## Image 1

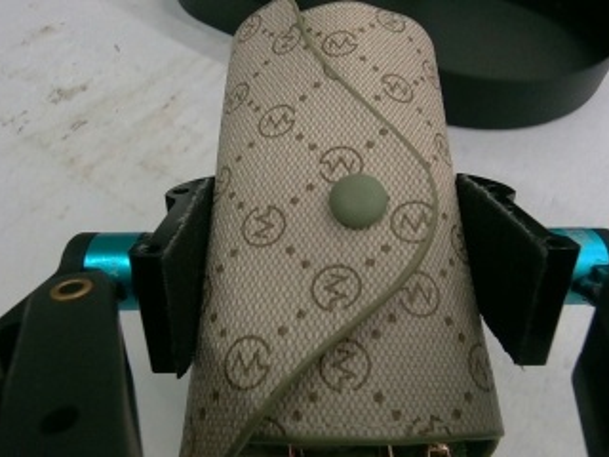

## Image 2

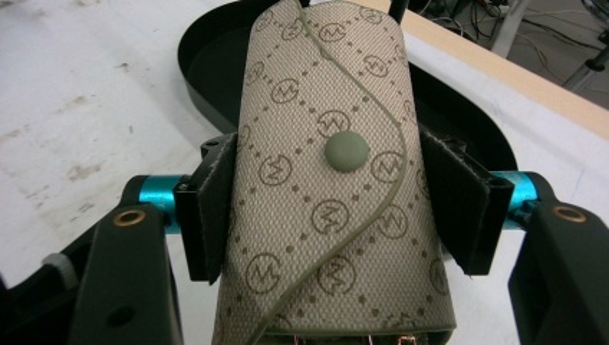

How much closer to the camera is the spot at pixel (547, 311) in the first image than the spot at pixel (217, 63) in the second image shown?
21.8 cm
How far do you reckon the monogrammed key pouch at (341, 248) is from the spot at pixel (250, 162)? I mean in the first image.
3.0 cm
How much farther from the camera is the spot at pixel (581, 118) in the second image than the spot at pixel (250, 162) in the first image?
22.0 cm
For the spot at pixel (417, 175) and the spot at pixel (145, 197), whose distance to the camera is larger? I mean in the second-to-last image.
the spot at pixel (145, 197)
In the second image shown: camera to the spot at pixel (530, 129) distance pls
28.2 cm
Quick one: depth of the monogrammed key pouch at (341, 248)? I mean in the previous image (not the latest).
8.2 cm
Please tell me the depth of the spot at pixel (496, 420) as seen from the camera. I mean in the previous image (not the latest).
7.8 cm
